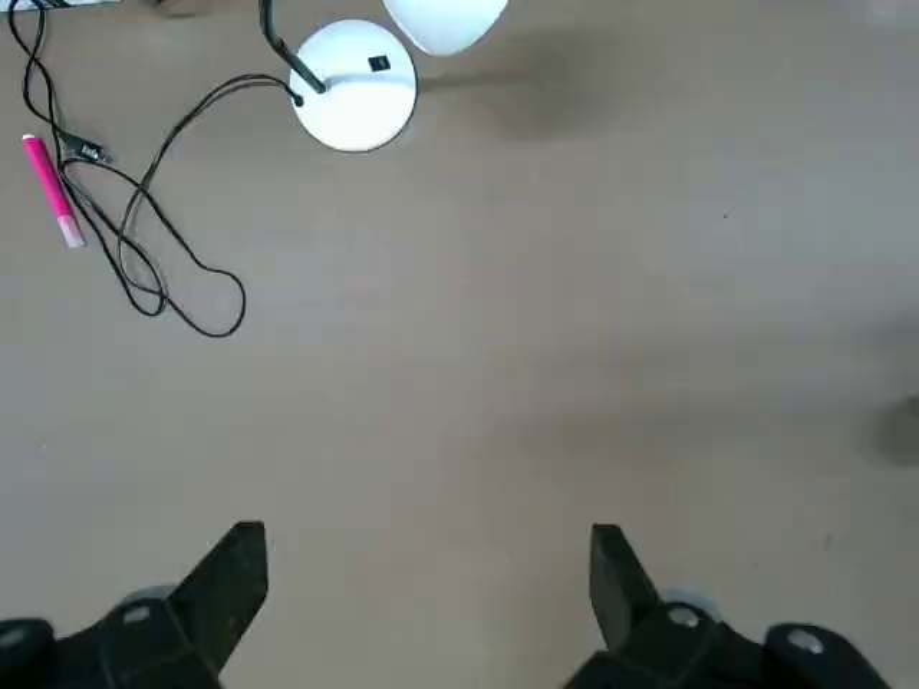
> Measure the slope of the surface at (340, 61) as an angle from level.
2 deg.
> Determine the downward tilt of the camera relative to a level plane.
86 deg.
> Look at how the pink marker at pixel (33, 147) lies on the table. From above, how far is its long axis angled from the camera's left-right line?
70 deg.
